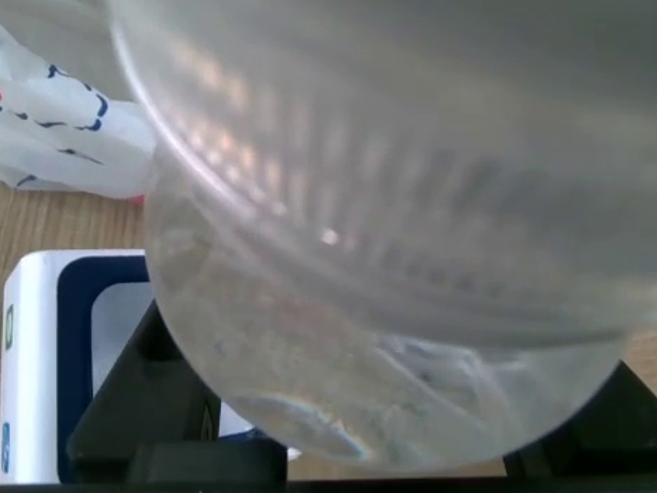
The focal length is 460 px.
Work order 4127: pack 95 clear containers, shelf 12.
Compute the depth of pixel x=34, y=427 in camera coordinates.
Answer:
15.5 centimeters
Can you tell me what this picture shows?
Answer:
A close-up of a blurry, clear rounded container between black gripper fingers, with a white and dark blue object and a crumpled white item with blue markings on a wood-grain surface behind it.
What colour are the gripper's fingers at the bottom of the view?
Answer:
They are black.
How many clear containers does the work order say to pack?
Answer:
95 containers
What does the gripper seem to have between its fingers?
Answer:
It seems to have a clear, rounded container between its fingers.
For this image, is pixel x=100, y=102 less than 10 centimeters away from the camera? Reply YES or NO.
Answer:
NO
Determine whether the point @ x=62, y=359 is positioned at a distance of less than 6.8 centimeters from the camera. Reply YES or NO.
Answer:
NO
